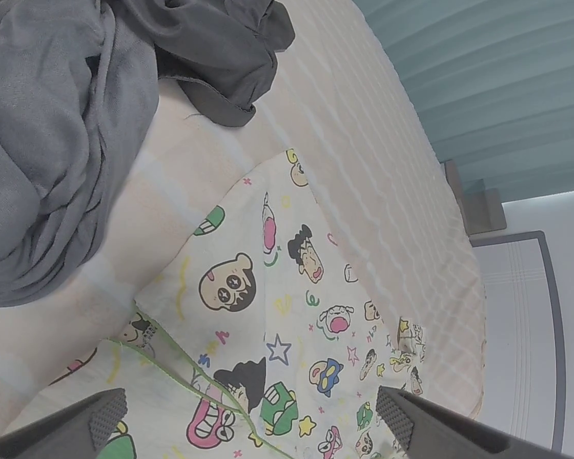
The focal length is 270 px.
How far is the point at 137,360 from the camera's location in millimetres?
128

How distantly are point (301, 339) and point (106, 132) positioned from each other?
0.228m

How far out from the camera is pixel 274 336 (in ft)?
0.719

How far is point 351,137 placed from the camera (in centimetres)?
43.6

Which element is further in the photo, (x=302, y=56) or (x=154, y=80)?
(x=302, y=56)

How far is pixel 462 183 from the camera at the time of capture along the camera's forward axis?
61.61 inches

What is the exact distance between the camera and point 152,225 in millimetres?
164

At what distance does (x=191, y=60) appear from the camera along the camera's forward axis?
15.8 cm

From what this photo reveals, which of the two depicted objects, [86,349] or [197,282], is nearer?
[86,349]

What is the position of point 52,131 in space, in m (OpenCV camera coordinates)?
(-0.089, -0.041, 0.077)

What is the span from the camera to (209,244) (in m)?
0.186

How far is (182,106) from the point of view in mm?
202

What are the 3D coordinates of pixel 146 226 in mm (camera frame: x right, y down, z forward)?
(-92, -4, 161)

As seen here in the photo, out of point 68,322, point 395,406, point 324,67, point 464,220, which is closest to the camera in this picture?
point 395,406

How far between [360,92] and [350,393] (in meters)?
0.551

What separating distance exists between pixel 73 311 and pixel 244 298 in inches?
4.63

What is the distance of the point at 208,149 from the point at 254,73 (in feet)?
0.233

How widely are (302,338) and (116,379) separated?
0.563ft

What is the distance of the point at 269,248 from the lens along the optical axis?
0.237m

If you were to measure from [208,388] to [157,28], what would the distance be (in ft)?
0.767

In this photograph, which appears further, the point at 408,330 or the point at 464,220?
the point at 464,220

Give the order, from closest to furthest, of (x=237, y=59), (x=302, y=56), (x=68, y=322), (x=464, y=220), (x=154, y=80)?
(x=68, y=322) → (x=154, y=80) → (x=237, y=59) → (x=302, y=56) → (x=464, y=220)

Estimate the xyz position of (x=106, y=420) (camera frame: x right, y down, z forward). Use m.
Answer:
(-0.059, 0.063, 0.061)
